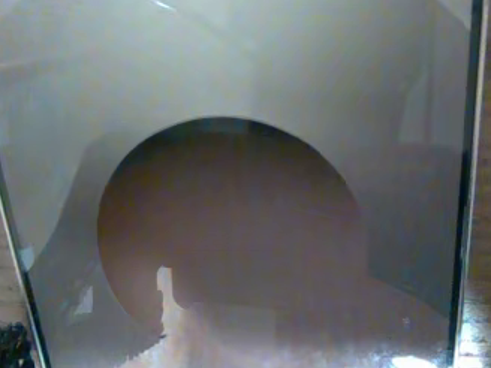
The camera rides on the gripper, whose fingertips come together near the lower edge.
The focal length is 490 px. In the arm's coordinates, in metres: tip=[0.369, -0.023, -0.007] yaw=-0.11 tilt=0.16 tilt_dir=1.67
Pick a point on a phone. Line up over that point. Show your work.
Phone: at (241, 144)
Where the gripper would land: (271, 360)
Offset right in the image ≈ -0.005 m
Offset up in the image ≈ 0.045 m
Image right, in the arm's axes = (cos(yaw), sin(yaw)) = (cos(-0.11), sin(-0.11)) = (0.994, -0.110)
Image up, in the arm's axes = (-sin(yaw), cos(yaw)) = (0.110, 0.994)
Move = offset right × image right + offset up × image up = -0.005 × (0.994, -0.110) + 0.045 × (0.110, 0.994) = (0.000, 0.045) m
New position = tip + move = (0.369, -0.023) + (0.000, 0.045) = (0.369, 0.022) m
Length of the move = √(0.000² + 0.045²) = 0.045 m
Lined up already (within 0.02 m)? 0.045 ≥ 0.02, so no
